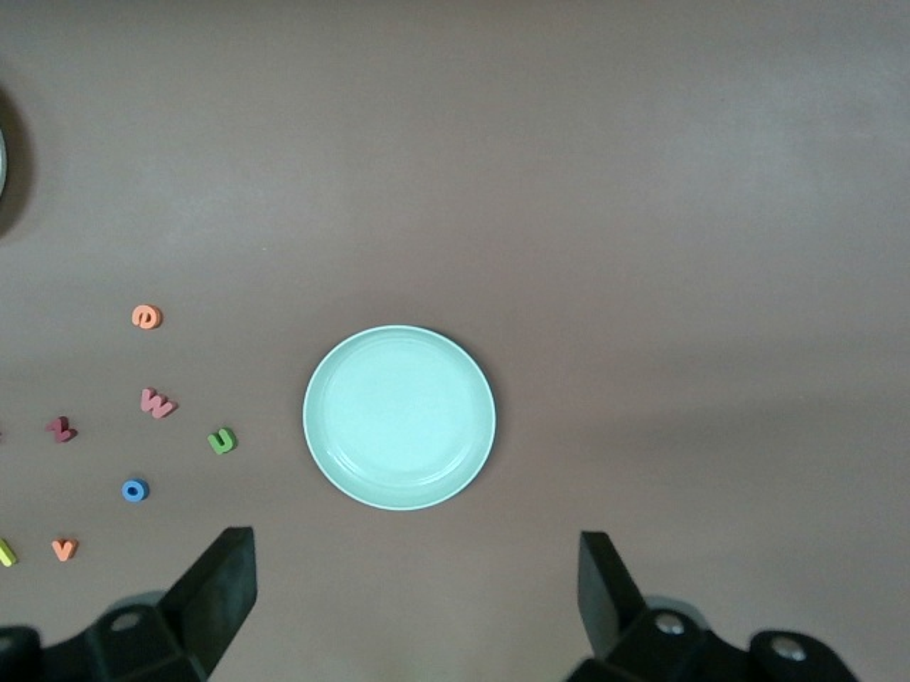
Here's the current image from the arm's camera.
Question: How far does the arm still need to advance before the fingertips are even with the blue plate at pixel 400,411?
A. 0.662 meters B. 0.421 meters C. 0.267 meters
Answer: B.

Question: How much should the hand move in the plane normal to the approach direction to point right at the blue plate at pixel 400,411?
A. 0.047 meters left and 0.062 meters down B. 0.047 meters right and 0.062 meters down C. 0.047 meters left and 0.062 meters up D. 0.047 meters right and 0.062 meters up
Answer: A.

